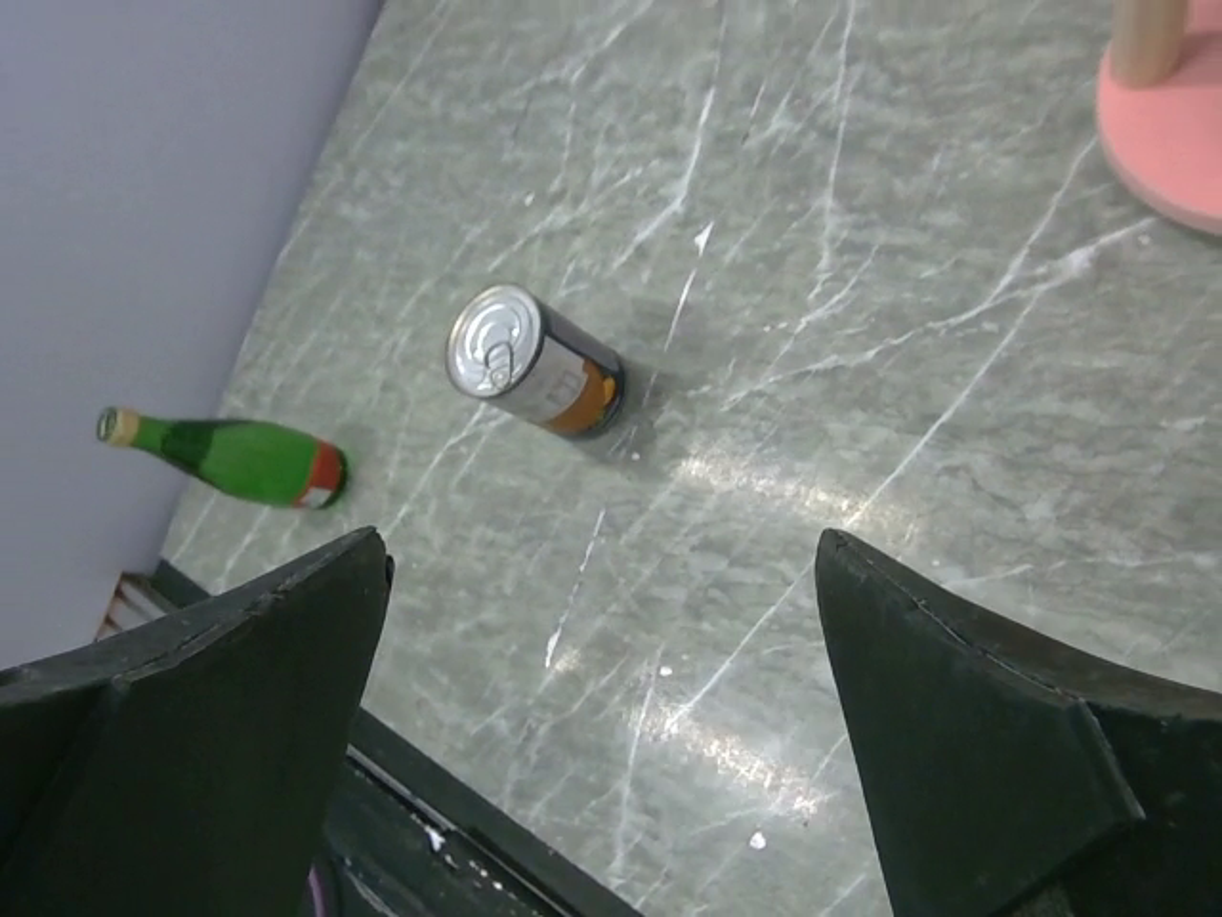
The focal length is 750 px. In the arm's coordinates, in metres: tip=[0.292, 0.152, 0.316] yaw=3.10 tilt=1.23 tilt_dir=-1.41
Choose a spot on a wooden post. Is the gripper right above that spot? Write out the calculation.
Wooden post: at (1142, 56)
Going straight down, the gripper lands at: (908, 636)
Gap right in the image ~ 0.148 m
Gap up in the image ~ 0.266 m
Image right, in the arm's axes = (cos(yaw), sin(yaw)) = (cos(3.10), sin(3.10)) = (-0.999, 0.042)
Image up, in the arm's axes = (-sin(yaw), cos(yaw)) = (-0.042, -0.999)
Move = gap right * image right + gap up * image up = 0.148 * (-0.999, 0.042) + 0.266 * (-0.042, -0.999) = (-0.159, -0.260) m
New position = tip + move = (0.292, 0.152) + (-0.159, -0.260) = (0.133, -0.108) m
Length of the move = sqrt((-0.159)**2 + (-0.260)**2) = 0.305 m
Lined up (within 0.02 m)? 0.305 >= 0.02, so no
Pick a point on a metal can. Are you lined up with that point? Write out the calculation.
Metal can: at (520, 358)
Going straight down, the gripper lands at: (908, 636)
Gap right in the image ~ -0.182 m
Gap up in the image ~ 0.159 m
Image right, in the arm's axes = (cos(yaw), sin(yaw)) = (cos(3.10), sin(3.10)) = (-0.999, 0.042)
Image up, in the arm's axes = (-sin(yaw), cos(yaw)) = (-0.042, -0.999)
Move = gap right * image right + gap up * image up = -0.182 * (-0.999, 0.042) + 0.159 * (-0.042, -0.999) = (0.175, -0.166) m
New position = tip + move = (0.292, 0.152) + (0.175, -0.166) = (0.467, -0.014) m
Length of the move = sqrt(0.175**2 + (-0.166)**2) = 0.241 m
Lined up (within 0.02 m)? 0.241 >= 0.02, so no
